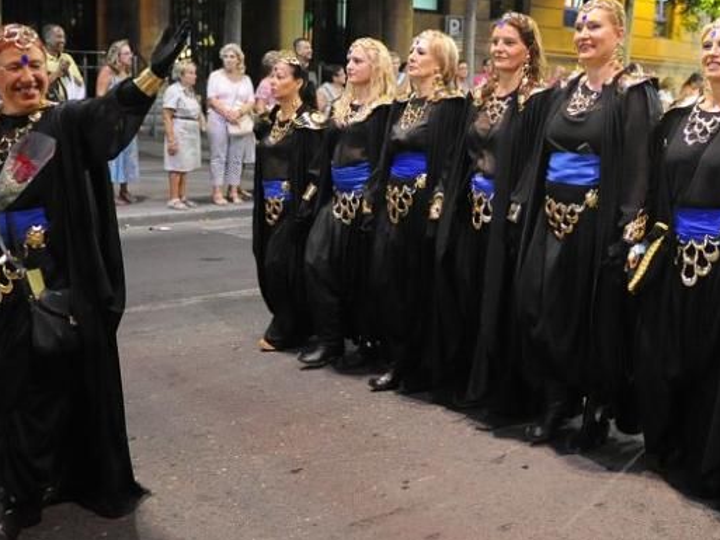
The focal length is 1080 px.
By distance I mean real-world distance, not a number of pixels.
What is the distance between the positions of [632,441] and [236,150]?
376 inches

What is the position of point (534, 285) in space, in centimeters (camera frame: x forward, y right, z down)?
(546, 89, 8)

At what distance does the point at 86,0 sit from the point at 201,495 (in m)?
18.1

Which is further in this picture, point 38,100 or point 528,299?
point 528,299

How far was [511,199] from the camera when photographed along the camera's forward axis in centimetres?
564

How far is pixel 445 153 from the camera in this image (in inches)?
247

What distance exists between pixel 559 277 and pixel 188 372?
2.52 metres

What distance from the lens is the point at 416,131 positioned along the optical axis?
6290 mm

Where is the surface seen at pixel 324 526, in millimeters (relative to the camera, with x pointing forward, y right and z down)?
(4512, -138, 1055)

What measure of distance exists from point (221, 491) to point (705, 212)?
2512mm

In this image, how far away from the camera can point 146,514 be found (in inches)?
184

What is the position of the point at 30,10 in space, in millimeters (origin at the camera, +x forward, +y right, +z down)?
(20737, -6137, -4876)

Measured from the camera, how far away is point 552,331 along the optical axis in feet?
17.7

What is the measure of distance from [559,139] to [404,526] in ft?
6.86

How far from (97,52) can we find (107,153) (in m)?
17.5

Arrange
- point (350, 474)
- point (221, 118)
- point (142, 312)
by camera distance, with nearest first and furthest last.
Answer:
1. point (350, 474)
2. point (142, 312)
3. point (221, 118)

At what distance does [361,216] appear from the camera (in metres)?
6.57

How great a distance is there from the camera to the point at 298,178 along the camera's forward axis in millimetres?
7003

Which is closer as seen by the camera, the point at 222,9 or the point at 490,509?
the point at 490,509

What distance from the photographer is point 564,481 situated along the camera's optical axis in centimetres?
504

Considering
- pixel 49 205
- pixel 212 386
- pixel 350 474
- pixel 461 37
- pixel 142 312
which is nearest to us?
pixel 49 205

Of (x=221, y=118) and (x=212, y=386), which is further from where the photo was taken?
(x=221, y=118)

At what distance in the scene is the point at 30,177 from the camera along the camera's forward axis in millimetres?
4076
